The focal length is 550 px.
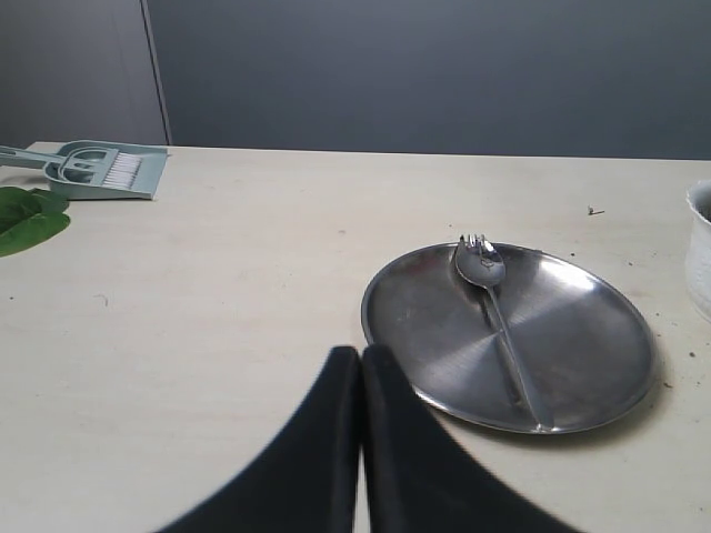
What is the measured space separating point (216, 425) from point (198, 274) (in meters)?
0.16

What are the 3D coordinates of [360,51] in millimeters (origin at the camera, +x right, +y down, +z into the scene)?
(12, -331, 953)

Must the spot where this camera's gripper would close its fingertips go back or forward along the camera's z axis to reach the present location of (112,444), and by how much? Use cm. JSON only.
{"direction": "forward", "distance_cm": 20.0}

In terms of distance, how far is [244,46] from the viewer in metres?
0.96

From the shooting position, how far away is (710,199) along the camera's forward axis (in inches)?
17.68

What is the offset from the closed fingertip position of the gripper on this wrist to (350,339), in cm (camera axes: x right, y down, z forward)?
(-0.4, 3.9, 27.9)

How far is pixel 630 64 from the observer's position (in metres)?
0.95

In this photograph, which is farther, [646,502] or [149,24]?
[149,24]

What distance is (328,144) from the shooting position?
1052mm

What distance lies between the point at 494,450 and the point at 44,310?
33.9 cm

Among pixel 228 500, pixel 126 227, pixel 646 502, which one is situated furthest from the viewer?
pixel 126 227

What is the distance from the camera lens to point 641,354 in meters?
0.37

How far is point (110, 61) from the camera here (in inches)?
39.07

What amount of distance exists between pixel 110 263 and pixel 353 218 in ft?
0.75

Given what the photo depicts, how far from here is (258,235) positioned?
0.52m

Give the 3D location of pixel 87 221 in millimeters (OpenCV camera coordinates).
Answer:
(-258, -20, 534)

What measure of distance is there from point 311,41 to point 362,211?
1.654 ft

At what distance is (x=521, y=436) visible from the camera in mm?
328

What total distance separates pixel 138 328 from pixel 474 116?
0.77 meters

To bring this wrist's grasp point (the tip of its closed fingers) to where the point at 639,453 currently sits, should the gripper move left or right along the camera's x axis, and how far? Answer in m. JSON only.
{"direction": "right", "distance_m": 0.164}

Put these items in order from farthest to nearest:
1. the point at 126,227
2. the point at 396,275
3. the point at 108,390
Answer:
the point at 126,227
the point at 396,275
the point at 108,390

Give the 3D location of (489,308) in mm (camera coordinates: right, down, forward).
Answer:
(106, 51, 426)

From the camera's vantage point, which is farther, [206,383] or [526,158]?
[526,158]

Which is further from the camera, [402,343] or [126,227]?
[126,227]

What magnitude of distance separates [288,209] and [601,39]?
68.0 centimetres

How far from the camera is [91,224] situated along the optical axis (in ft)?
1.73

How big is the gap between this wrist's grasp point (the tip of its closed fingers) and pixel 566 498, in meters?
0.23
